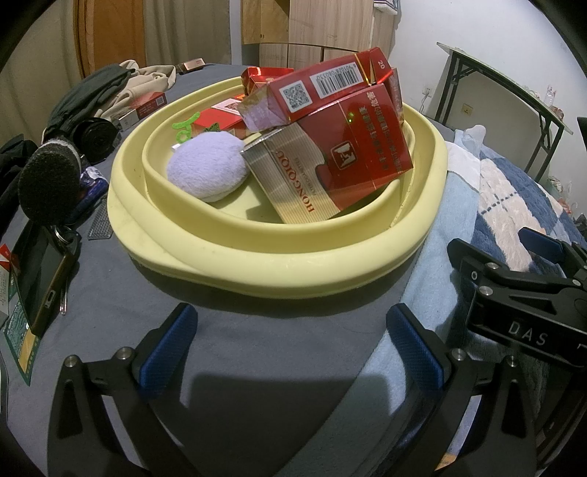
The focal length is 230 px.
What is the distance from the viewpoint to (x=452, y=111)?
1.30m

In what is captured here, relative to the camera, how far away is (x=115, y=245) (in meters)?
0.15

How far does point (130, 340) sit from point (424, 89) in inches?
83.66

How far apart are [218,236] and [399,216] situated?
0.12 meters

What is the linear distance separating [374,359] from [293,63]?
1.94m

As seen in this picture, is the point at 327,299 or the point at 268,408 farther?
the point at 327,299

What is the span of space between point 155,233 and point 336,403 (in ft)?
0.44

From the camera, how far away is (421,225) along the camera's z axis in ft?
0.38

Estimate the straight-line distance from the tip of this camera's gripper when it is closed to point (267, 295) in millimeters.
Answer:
28

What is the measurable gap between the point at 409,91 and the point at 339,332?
6.718 feet

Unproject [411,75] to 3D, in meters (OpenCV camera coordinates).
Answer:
(0.957, -1.348, 1.266)

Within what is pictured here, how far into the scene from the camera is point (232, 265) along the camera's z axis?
10.0 centimetres

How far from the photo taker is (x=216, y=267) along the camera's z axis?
10.0 centimetres

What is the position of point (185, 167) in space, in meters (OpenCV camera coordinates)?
(-0.080, -0.057, 0.149)

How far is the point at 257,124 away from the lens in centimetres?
14.4

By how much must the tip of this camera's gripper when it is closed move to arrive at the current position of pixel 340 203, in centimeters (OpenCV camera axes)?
(3.1, -6.0, 1.2)

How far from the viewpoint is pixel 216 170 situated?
6.03 inches

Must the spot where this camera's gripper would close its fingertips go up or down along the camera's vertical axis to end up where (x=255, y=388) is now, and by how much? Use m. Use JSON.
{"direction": "down", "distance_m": 0.041}

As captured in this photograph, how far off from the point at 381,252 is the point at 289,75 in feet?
0.35

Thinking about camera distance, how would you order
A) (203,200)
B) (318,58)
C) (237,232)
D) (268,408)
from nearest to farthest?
(268,408)
(237,232)
(203,200)
(318,58)

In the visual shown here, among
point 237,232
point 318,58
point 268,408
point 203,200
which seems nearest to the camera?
point 268,408

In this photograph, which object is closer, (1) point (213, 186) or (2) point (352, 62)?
(2) point (352, 62)

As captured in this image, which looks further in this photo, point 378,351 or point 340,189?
point 340,189

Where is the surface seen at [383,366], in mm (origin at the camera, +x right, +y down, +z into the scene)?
(48, 65, 101)

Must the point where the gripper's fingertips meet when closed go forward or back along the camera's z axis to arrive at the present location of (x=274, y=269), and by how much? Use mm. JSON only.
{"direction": "back", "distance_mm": 32}

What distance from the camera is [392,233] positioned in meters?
0.11

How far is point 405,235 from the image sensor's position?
11.0 centimetres
